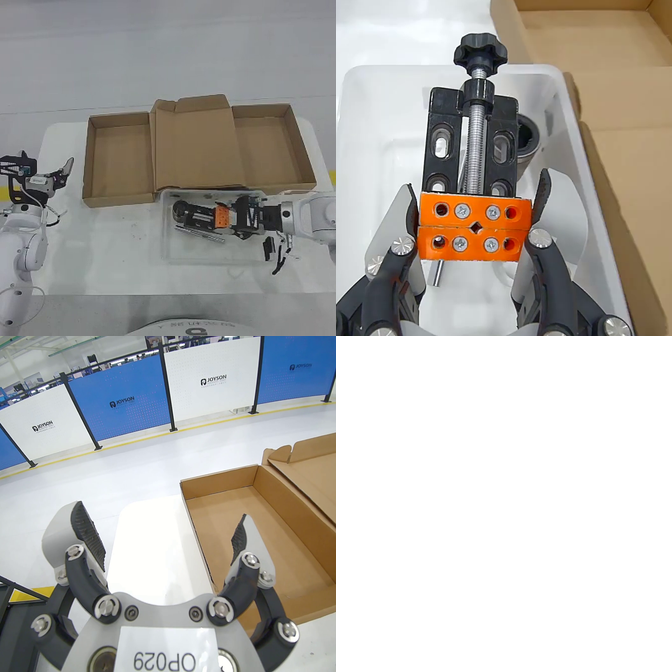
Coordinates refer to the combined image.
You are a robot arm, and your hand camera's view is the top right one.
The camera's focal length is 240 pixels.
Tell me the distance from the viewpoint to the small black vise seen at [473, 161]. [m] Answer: About 0.117 m
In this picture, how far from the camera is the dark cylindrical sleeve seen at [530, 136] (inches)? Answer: About 9.4 in
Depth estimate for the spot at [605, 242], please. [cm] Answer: About 17.7 cm
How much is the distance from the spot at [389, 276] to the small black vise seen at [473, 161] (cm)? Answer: About 6.2 cm
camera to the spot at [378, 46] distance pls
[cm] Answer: About 35.0 cm
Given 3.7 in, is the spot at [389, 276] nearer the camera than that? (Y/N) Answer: Y
